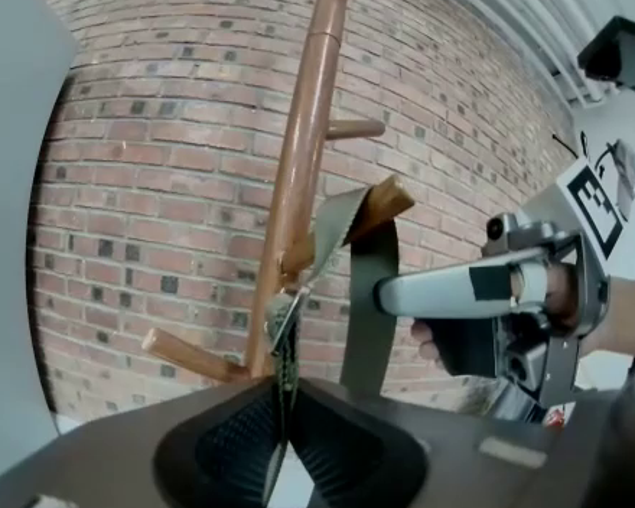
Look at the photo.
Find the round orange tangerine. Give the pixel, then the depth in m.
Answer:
I don't see any round orange tangerine in this image.
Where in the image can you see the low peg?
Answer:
[387, 202]
